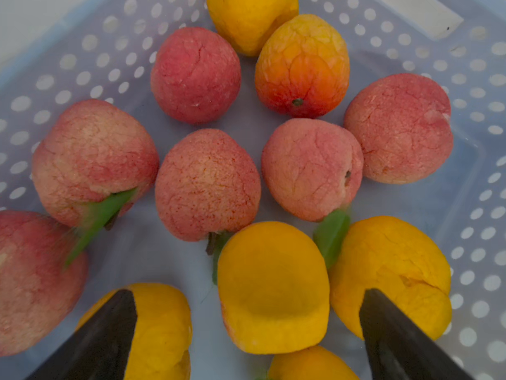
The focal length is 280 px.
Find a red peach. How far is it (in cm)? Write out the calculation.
Pixel: (397, 114)
Edge pixels: (382, 78), (422, 178)
Span in the image = sqrt((422 - 382)**2 + (178 - 78)**2) = 108 px
True span ~ 6.1 cm
Distance from the camera = focal length * true span / span in the image = 280 * 6.1 / 108 = 15.8 cm
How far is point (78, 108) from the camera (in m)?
0.15
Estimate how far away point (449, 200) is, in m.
0.20
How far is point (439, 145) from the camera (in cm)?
16.0
